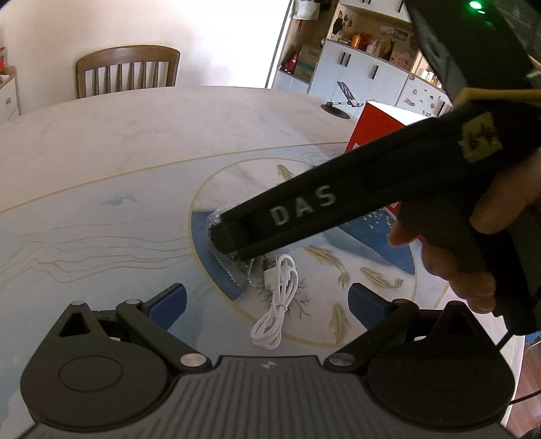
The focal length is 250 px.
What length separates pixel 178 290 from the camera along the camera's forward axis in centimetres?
12.4

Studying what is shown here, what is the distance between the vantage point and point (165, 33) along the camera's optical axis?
2.608ft

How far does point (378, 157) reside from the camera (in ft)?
0.214

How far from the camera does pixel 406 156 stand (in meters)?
0.062

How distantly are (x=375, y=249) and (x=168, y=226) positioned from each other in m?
0.206

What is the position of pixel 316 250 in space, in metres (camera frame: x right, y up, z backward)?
(0.044, -0.023, -0.229)

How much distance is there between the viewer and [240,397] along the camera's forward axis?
0.046 m

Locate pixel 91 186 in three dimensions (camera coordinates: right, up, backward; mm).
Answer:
(-180, 39, -210)

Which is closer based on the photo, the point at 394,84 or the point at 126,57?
the point at 126,57

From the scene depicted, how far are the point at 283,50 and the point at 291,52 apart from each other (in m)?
0.102

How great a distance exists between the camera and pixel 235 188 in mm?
262

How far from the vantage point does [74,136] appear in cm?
26.3

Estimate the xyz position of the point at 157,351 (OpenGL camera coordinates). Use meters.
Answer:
(-0.033, -0.037, -0.062)

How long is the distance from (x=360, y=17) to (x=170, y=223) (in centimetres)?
302.4

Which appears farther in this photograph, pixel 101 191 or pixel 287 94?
pixel 287 94

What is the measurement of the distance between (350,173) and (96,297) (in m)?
0.173

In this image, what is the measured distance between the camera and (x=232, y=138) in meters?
0.340

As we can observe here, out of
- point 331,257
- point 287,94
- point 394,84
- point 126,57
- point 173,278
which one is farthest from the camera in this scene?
point 394,84

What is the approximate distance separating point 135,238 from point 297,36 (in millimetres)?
3251

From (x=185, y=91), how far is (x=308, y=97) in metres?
0.345

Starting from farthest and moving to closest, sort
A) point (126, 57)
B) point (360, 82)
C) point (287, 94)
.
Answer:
1. point (360, 82)
2. point (126, 57)
3. point (287, 94)

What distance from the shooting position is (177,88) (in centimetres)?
45.6

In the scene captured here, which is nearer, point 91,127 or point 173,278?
point 173,278
